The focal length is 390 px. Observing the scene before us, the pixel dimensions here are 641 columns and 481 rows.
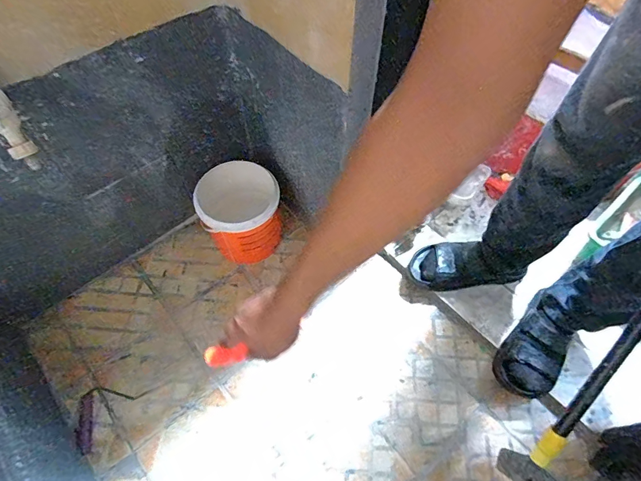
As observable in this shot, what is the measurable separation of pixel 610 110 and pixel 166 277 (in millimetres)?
957

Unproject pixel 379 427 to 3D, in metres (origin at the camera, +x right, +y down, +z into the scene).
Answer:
(0.125, 0.394, 0.826)

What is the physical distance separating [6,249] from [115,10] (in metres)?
0.510

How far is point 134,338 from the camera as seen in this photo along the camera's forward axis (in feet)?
3.018

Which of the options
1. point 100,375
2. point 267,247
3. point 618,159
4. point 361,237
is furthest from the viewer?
point 267,247

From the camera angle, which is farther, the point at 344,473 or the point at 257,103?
the point at 257,103

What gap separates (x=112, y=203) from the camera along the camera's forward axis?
88.9 centimetres

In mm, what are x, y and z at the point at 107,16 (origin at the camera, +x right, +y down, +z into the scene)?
(-373, -392, 686)

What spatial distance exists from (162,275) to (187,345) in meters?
0.206

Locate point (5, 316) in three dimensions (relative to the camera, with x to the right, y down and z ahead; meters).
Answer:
(-0.673, 0.161, 0.836)

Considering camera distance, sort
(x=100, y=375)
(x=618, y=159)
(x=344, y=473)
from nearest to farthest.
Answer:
(x=618, y=159), (x=344, y=473), (x=100, y=375)

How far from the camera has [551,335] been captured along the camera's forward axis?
808mm

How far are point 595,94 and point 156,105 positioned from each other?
75.8cm

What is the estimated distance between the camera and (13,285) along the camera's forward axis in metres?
0.833

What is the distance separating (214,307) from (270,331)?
553 millimetres

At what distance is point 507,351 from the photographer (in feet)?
2.744

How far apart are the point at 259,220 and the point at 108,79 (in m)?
0.388

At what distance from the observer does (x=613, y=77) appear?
1.509 feet

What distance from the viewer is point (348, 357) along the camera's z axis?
2.977 ft

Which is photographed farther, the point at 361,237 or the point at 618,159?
the point at 618,159

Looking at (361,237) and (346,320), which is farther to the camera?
(346,320)

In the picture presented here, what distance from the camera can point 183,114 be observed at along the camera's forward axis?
86.2cm

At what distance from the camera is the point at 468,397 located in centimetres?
85.9
